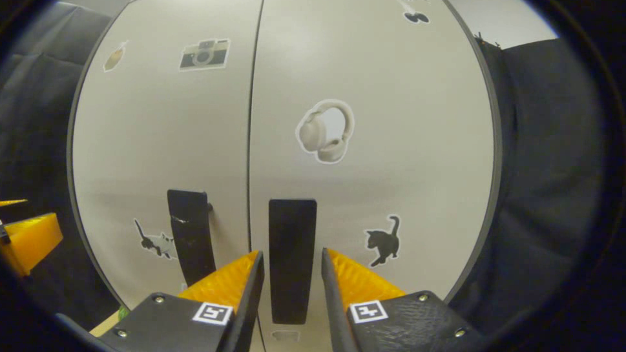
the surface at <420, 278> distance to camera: 18.5cm
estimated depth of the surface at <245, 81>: 14.8cm
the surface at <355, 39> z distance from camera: 15.2cm
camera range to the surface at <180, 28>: 13.2cm
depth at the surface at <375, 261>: 17.5cm
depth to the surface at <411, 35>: 15.4cm
